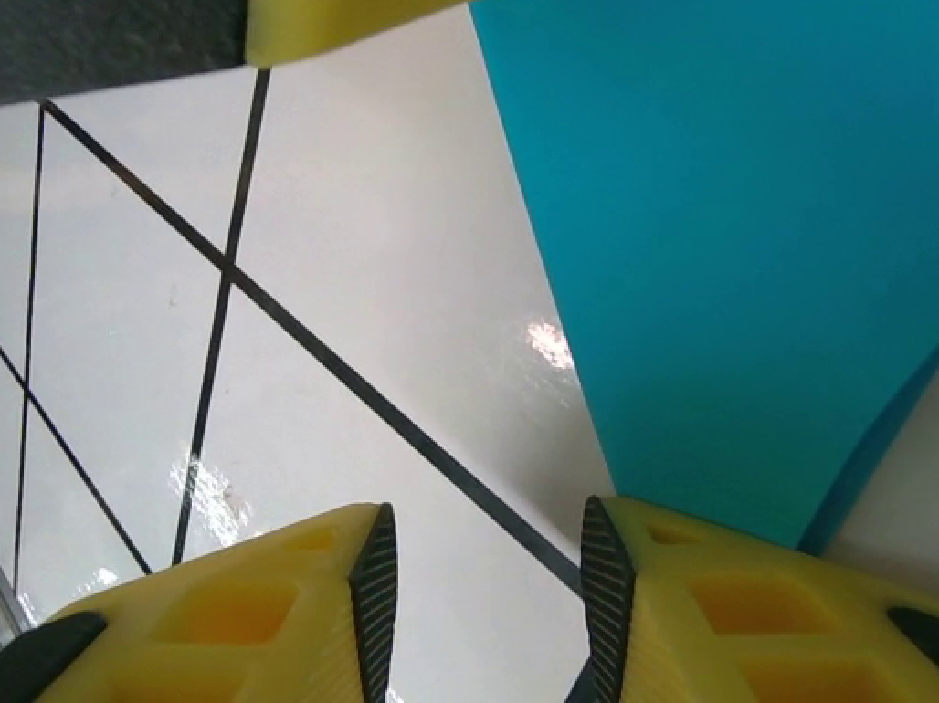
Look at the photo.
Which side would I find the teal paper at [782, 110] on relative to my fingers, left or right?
Right.

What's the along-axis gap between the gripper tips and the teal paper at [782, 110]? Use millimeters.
7 mm more.

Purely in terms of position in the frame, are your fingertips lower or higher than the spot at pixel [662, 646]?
The fingertips are higher in the frame.

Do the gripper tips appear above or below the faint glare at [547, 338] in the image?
The gripper tips appear below the faint glare at [547, 338] in the image.

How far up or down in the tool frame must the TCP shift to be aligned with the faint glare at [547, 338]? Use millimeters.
Shift 20 mm up.

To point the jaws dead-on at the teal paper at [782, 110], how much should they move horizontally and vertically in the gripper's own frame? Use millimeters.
The gripper should go 30 mm right and 54 mm up.

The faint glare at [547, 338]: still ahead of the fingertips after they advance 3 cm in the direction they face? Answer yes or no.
No.

